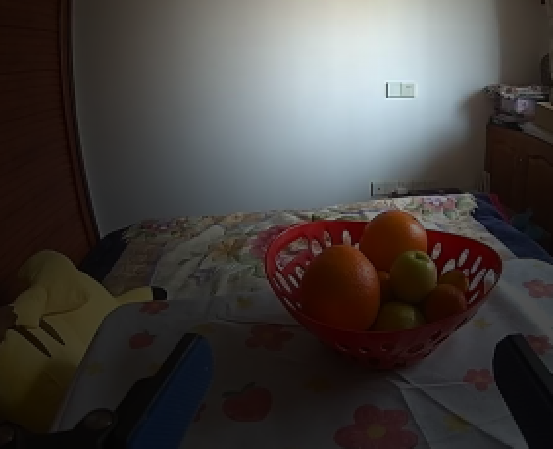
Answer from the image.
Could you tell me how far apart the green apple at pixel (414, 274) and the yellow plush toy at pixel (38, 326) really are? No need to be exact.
0.6 m
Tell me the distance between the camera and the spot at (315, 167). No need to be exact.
2.2 m
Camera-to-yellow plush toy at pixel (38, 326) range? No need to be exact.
0.6 m
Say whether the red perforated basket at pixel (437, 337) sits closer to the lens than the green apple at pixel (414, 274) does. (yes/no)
Yes
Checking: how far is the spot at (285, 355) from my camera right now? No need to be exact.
0.4 m
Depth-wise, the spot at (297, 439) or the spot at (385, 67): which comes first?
The spot at (297, 439)
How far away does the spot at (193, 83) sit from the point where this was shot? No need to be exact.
2.0 m
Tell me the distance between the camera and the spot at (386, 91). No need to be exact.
2.0 m
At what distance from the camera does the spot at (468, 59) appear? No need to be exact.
2.0 m
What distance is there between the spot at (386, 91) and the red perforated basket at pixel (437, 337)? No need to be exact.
2.0 m
